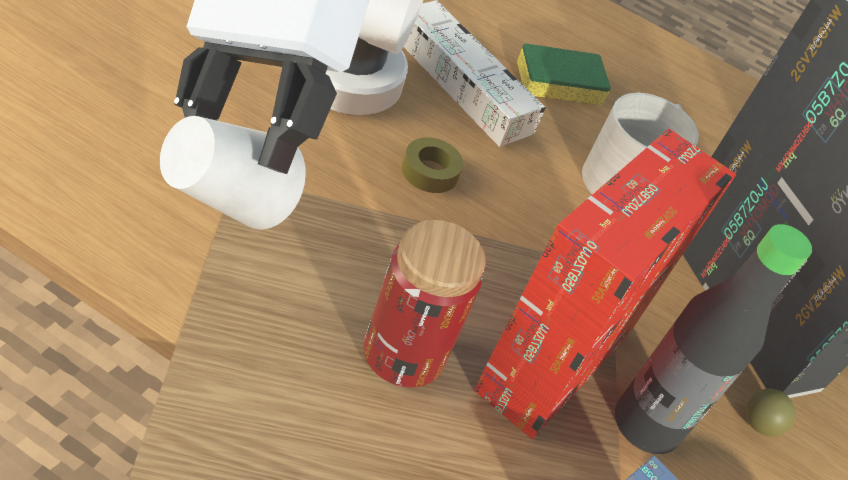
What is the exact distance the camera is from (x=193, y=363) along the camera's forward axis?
73.2 centimetres

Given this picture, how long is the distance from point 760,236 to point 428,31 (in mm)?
407

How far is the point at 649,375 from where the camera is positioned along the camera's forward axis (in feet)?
2.435

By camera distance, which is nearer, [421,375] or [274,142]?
[274,142]

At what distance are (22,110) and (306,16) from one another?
0.364 metres

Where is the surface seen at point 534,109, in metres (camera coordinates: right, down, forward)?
(0.113, -0.133, 0.979)

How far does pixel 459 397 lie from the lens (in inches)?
30.31

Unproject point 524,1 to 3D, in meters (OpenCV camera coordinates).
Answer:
(0.124, -0.294, 1.182)

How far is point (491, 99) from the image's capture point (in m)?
0.973

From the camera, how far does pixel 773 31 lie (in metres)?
2.922

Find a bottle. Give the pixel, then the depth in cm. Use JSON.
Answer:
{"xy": [708, 346], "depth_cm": 68.0}

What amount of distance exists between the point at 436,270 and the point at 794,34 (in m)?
0.367

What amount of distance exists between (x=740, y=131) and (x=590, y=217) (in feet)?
0.931

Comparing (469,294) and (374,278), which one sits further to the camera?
(374,278)

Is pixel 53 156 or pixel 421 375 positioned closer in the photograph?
pixel 421 375

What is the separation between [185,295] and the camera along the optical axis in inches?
30.43

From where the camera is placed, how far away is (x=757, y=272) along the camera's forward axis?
644 millimetres

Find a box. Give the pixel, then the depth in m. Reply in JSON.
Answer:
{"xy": [600, 278], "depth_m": 0.630}

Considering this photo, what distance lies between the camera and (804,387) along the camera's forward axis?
2.774 feet
